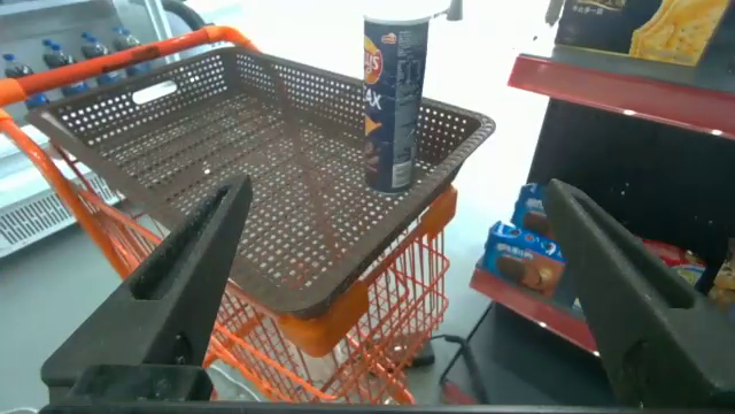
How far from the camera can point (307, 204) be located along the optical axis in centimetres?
45.8

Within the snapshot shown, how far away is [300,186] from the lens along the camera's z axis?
480 mm

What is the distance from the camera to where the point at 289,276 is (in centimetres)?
36.9
